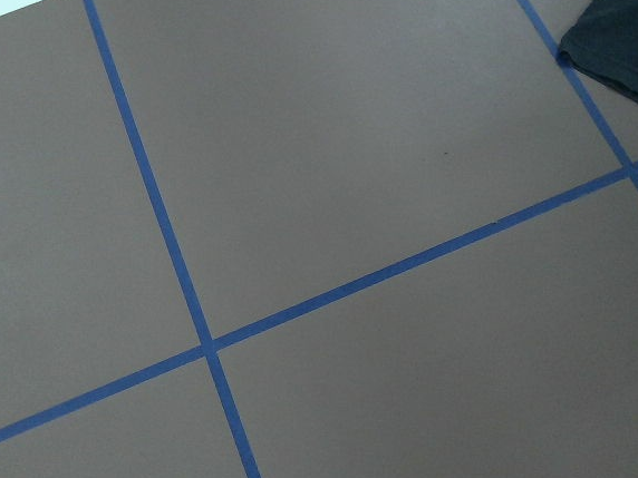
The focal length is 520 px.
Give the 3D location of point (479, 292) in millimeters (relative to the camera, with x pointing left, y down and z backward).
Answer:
(-135, 45, -441)

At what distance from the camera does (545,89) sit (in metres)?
0.489

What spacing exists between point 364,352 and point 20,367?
0.947ft

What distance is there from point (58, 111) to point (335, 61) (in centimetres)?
27.1

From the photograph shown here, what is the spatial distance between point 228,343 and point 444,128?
0.274 m

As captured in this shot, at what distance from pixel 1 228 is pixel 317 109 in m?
0.308

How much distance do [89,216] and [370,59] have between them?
302 mm

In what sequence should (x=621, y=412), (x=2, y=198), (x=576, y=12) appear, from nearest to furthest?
(x=621, y=412)
(x=2, y=198)
(x=576, y=12)

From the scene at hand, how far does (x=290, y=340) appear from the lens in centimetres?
43.4

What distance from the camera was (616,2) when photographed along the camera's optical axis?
510 mm

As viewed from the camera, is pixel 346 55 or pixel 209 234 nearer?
pixel 209 234

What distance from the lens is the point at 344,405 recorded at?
1.376 ft

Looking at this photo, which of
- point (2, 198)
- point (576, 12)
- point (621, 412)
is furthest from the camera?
point (576, 12)

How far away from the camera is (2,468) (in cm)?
41.2

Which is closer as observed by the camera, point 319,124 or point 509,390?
point 509,390

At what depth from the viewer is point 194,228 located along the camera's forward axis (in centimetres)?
46.1

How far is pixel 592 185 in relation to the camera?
463mm

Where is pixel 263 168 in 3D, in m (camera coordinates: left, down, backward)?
(0.051, -0.064, -0.474)

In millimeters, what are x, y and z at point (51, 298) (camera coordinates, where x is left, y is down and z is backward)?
(232, 51, -447)

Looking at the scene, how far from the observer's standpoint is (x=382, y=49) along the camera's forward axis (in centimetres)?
50.4

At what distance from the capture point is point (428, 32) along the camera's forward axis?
508 millimetres

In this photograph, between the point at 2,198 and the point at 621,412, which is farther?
the point at 2,198

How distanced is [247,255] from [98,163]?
16.8 centimetres
